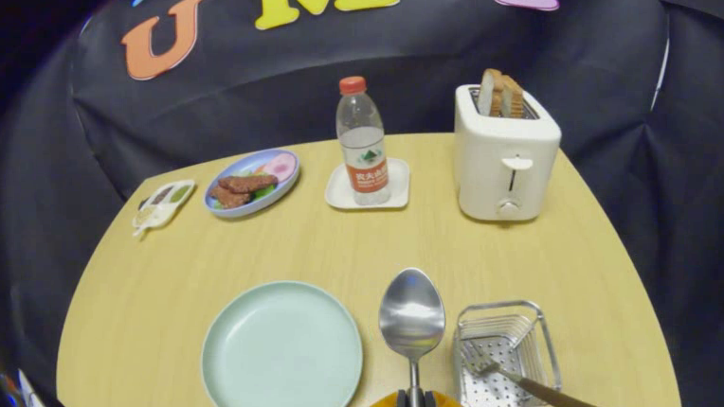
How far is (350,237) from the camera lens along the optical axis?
0.444m

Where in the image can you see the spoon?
[412,322]

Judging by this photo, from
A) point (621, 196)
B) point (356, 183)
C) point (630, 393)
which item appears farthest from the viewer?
point (621, 196)

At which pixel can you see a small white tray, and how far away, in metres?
[346, 197], 0.515 metres

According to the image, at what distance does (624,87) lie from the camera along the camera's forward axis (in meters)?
0.498

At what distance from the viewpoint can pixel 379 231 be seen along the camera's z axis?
1.446ft

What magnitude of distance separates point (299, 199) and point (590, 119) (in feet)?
2.349

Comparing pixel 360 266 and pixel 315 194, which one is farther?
pixel 315 194

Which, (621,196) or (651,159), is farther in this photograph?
(621,196)

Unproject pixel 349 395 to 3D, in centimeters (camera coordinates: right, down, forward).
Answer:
(-2.2, 20.4, 23.6)

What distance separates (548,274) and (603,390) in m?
0.185

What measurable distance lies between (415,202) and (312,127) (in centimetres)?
42.5

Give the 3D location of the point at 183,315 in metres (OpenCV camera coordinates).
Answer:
(-0.285, 0.171, 0.378)

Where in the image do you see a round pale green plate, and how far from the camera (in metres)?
[281, 359], 0.295 metres

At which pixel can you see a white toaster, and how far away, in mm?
[507,165], 323 mm

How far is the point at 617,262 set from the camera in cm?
30.7

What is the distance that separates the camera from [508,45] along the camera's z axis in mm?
548

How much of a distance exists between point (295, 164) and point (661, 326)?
38.33 inches

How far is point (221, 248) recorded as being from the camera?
483 millimetres

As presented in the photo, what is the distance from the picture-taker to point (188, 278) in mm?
439

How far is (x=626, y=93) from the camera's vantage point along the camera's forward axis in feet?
1.651

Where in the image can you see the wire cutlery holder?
[507, 356]

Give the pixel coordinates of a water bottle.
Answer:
(363, 142)
